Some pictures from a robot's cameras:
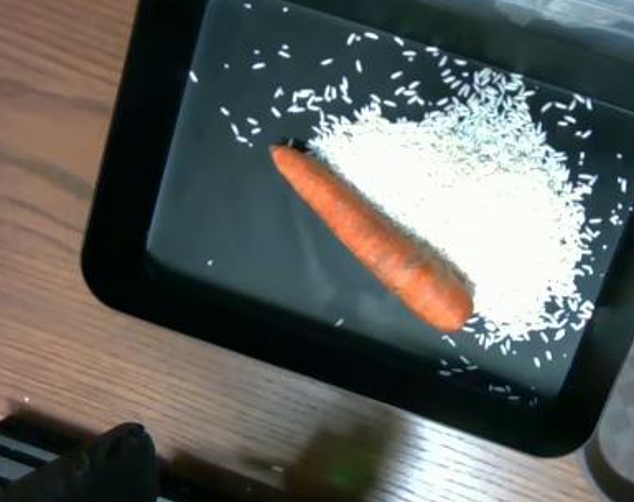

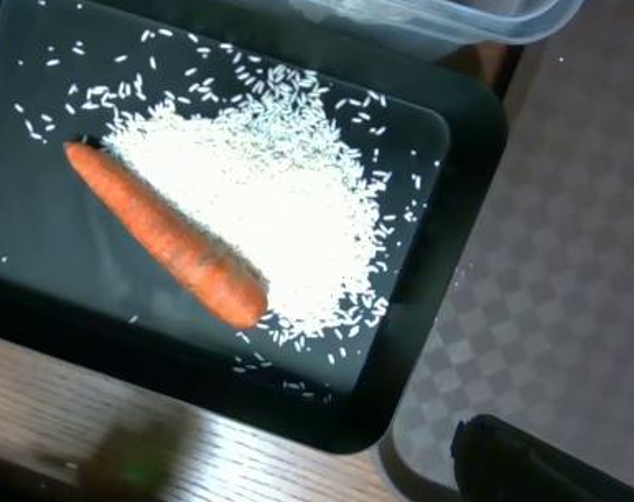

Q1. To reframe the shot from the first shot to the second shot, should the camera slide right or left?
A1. right

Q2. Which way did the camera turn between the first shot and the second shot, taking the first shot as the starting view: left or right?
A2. right

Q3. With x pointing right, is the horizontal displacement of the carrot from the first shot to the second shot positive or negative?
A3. negative

